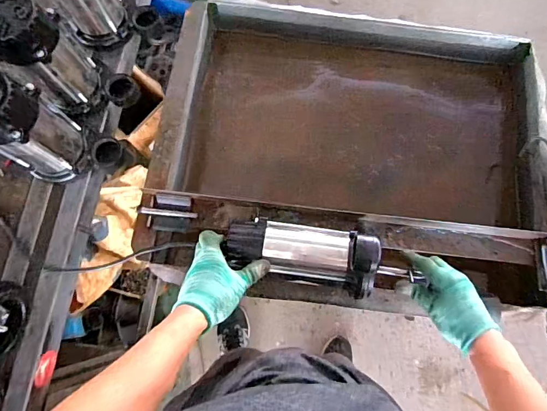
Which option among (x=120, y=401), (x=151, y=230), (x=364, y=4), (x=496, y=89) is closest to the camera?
(x=120, y=401)

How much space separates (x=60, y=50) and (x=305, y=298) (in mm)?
568

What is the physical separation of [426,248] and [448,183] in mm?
247

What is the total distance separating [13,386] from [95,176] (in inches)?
13.83

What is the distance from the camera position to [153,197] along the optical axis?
732mm

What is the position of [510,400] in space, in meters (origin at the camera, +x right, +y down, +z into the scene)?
(0.281, 0.231, 0.481)

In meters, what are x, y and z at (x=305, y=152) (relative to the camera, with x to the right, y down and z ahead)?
(0.076, -0.123, 0.938)

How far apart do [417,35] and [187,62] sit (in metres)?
0.481

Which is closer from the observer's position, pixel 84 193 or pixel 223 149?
pixel 84 193

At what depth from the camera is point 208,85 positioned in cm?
88.7

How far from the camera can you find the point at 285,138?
933 millimetres

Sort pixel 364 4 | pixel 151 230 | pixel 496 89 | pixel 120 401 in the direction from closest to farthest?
1. pixel 120 401
2. pixel 151 230
3. pixel 496 89
4. pixel 364 4

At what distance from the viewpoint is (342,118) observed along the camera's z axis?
3.000 feet

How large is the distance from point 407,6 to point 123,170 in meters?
1.330

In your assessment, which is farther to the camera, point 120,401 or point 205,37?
point 205,37

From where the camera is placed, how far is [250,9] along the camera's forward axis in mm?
845

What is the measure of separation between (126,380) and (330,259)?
312 mm

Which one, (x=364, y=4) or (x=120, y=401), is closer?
(x=120, y=401)

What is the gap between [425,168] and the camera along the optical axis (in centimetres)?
90.2

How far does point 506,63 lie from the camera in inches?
31.95

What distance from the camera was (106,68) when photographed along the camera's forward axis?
801 mm

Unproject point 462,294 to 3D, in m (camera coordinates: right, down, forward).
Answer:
(0.265, 0.124, 0.563)

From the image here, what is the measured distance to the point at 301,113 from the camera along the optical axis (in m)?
0.915
